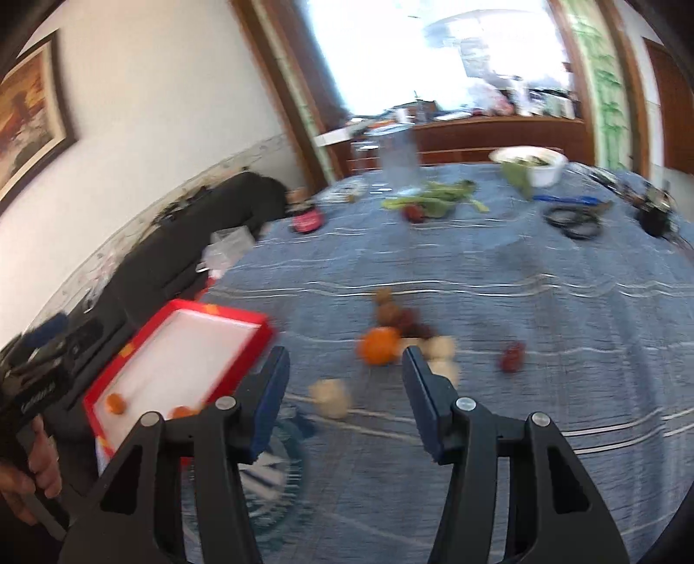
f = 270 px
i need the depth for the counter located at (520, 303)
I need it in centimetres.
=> Approximately 21.2 cm.
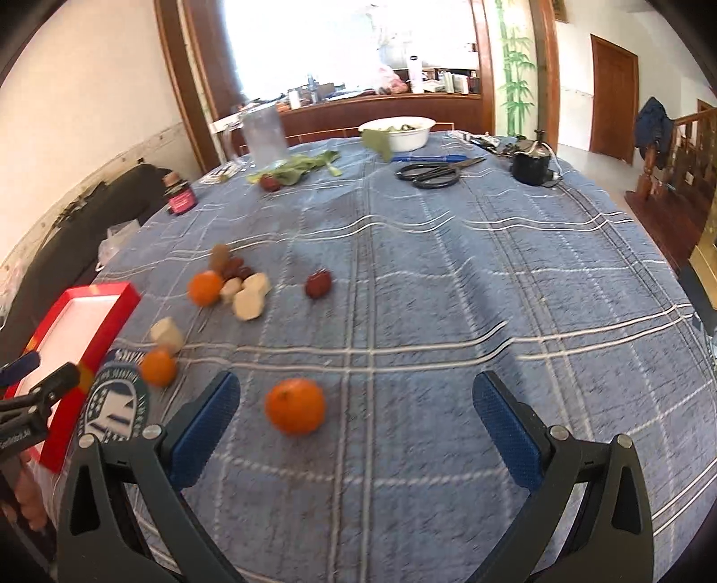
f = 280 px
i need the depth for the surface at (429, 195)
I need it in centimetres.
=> Approximately 32.4 cm.
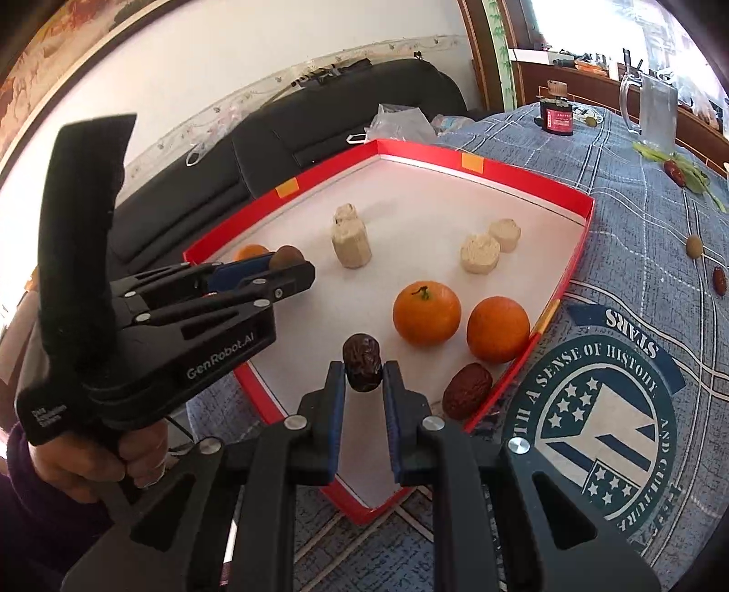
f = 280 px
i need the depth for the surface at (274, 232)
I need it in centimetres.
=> Approximately 25.2 cm.
